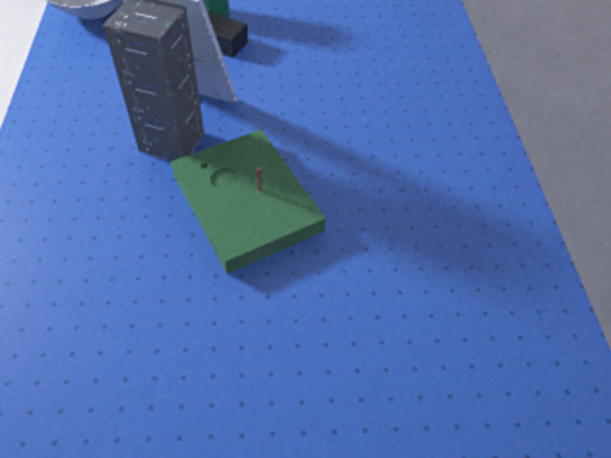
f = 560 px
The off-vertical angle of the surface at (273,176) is 90°.
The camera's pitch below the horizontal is 54°.
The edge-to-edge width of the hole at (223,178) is 4 centimetres.
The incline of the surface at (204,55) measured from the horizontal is 70°.
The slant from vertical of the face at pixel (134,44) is 0°.
